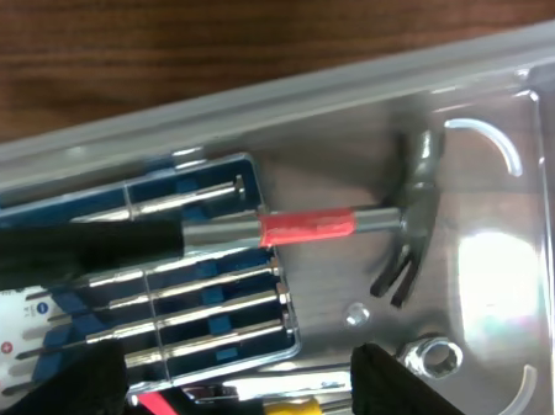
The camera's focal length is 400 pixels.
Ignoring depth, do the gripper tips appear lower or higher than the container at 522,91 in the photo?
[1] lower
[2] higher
1
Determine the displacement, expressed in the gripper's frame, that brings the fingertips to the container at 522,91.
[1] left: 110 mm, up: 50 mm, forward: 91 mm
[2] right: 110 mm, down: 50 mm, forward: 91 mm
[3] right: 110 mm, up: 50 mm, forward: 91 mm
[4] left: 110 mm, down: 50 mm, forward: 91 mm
3
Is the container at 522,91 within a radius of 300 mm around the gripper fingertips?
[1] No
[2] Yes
2
